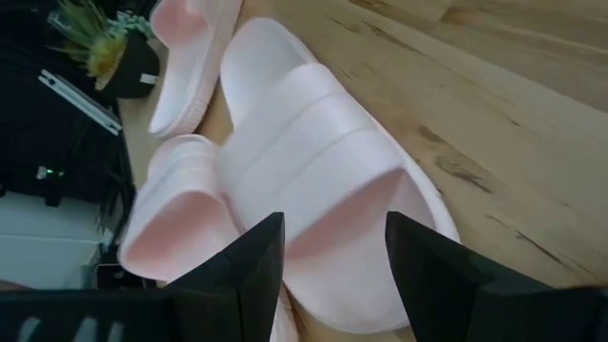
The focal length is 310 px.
Question: In the direction the gripper is pointing, how far off is the pink slide at (193,23)? Round it. Say it as you would aloud.
Answer: twenty-seven centimetres

Question: What's the left-right separation from the fingertips to the pink slide at (193,23)? Round it. Say it as you would aloud.
Answer: left by fourteen centimetres

Question: My hand camera: how far up or down to the pink slide at (193,23) from my aim? Round it. Say it as you would aloud.
Answer: up by nine centimetres

